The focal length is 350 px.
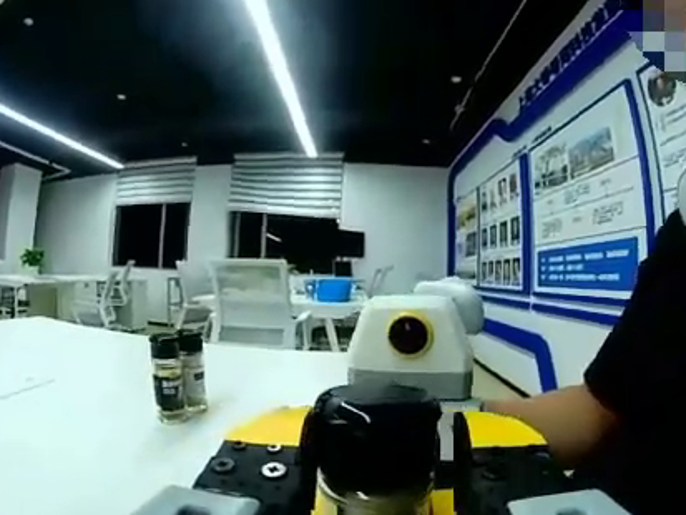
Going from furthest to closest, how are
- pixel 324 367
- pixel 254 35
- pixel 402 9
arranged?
pixel 254 35
pixel 402 9
pixel 324 367

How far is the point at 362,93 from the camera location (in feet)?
10.46

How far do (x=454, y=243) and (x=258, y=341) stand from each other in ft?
9.66

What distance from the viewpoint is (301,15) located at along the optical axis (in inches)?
81.46

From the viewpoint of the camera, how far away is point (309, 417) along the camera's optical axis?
10.0 centimetres

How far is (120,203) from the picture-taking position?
466.5cm

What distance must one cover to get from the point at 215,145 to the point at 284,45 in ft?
7.50

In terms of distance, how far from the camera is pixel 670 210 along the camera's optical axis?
919mm

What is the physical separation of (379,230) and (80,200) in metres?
4.96

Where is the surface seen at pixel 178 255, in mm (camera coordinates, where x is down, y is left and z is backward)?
(-30, 2343, -4608)

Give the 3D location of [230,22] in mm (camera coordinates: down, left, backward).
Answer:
(-1712, 876, -2067)

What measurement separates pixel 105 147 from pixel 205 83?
233.1cm

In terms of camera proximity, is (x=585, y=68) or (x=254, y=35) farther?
(x=254, y=35)

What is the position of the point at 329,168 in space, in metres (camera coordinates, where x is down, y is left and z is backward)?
(-1.176, 0.186, -4.568)

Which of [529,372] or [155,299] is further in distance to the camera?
[155,299]

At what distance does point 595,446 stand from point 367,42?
9.391ft

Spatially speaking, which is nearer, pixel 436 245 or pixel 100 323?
pixel 100 323

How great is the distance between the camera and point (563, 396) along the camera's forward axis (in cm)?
30.1

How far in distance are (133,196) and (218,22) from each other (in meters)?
3.58

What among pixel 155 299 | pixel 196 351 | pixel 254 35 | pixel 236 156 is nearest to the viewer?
pixel 196 351

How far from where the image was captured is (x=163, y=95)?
2988mm

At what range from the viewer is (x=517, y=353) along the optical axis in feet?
7.47

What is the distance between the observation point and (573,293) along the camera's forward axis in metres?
1.64
